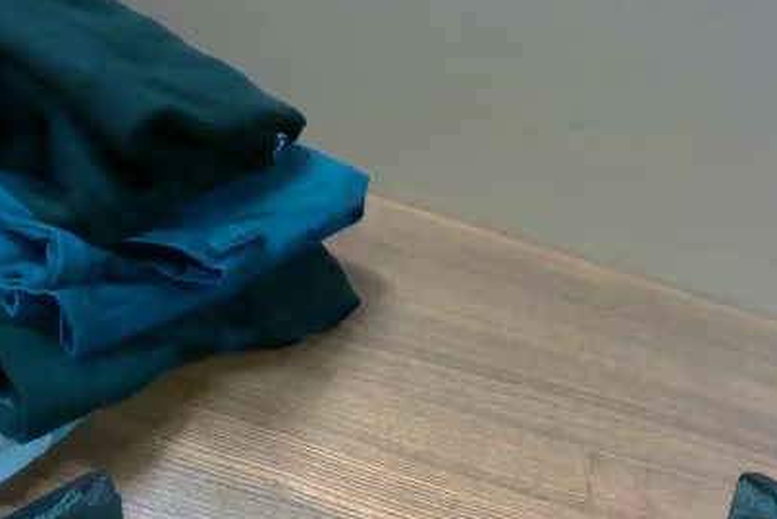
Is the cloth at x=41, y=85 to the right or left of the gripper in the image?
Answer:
left
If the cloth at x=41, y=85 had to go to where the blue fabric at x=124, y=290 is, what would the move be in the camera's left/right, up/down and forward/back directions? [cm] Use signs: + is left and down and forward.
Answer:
-3, 9, 2
